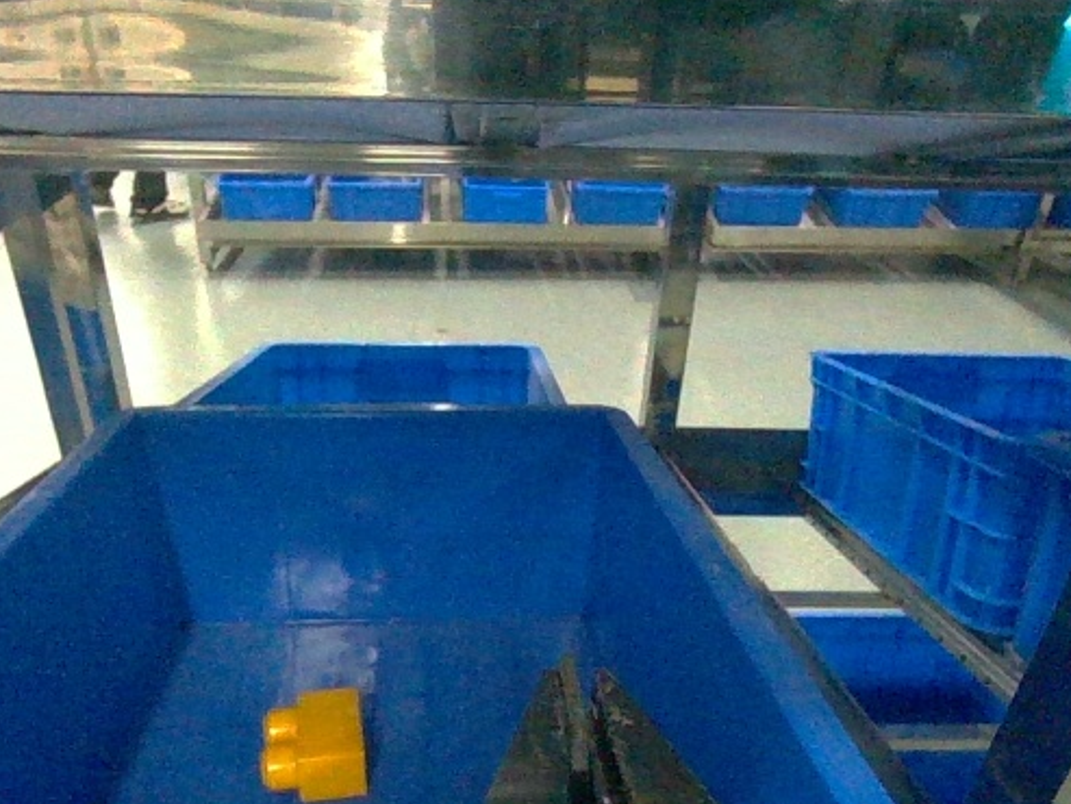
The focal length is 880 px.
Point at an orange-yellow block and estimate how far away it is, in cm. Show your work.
Location: (316, 750)
Endpoints: (306, 694), (316, 800)
Size in pixels = sqrt((316 - 306)^2 + (800 - 694)^2) = 106 px
Physical size: about 6.3 cm
Distance = focal length * physical size / size in pixels = 880 * 6.3 / 106 = 52.3 cm
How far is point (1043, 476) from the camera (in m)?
0.602
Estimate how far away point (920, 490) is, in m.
0.765
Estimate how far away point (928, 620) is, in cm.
75.6
